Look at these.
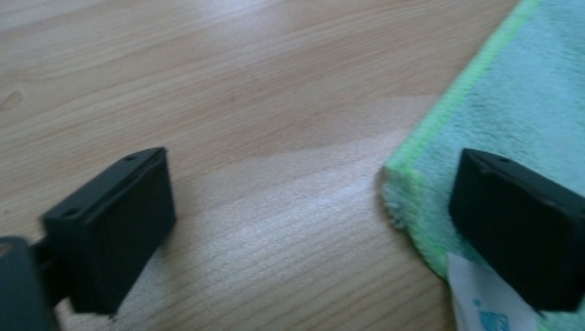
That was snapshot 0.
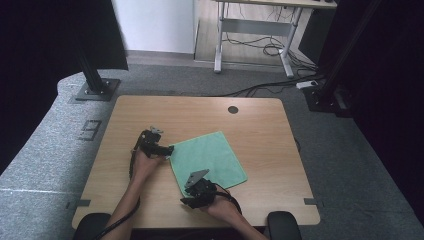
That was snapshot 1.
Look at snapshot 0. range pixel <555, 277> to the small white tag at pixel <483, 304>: 0.9 in
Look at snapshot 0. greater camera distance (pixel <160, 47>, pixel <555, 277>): pixel <160, 47>
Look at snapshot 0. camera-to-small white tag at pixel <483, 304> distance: 3.1 in
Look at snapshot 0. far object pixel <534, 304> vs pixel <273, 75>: pixel <273, 75>
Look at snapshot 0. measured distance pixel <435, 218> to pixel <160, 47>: 4.8 in
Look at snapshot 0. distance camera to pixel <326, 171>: 4.1 in
